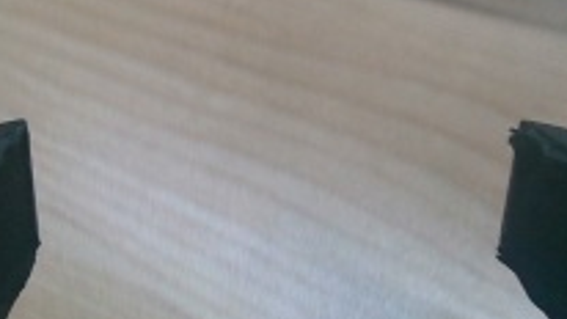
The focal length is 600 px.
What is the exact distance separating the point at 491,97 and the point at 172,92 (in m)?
0.09

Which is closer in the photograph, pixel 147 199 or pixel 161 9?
pixel 147 199

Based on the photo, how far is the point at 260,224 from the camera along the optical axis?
0.500ft

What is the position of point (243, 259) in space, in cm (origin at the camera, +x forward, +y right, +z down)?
(14.7, -1.0, 2.4)

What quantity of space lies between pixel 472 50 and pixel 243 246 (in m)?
0.09

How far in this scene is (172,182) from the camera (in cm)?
16.1

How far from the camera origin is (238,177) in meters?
0.16

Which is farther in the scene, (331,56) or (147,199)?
(331,56)

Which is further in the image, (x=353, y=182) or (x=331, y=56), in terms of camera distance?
(x=331, y=56)

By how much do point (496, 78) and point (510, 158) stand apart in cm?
2.6

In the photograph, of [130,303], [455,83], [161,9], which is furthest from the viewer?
[161,9]

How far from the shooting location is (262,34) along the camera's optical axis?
7.36 inches

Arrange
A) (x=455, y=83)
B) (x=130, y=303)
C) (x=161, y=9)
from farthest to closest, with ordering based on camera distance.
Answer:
1. (x=161, y=9)
2. (x=455, y=83)
3. (x=130, y=303)

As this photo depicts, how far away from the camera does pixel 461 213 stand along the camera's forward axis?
0.15 meters

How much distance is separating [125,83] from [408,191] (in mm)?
90

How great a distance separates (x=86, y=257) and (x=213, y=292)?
35 millimetres

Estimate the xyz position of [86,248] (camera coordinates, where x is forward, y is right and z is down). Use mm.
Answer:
(152, -51, 23)

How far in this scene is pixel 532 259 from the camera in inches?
3.82

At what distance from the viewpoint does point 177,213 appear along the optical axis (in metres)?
0.16

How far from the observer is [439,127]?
0.535 ft

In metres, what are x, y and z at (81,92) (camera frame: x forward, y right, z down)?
(0.181, -0.063, -0.021)

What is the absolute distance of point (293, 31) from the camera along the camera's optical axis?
18.6 cm
